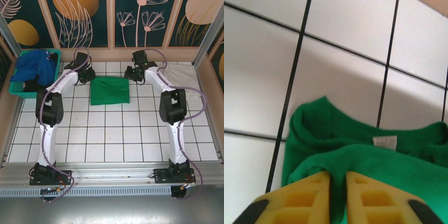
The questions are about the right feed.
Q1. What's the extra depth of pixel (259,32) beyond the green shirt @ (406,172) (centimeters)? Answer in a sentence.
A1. The offset in depth of pixel (259,32) relative to the green shirt @ (406,172) is 3.3 centimetres.

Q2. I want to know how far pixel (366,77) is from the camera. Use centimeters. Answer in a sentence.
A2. The estimated depth of pixel (366,77) from the camera is 19.8 centimetres.

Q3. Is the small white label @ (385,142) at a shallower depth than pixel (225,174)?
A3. No

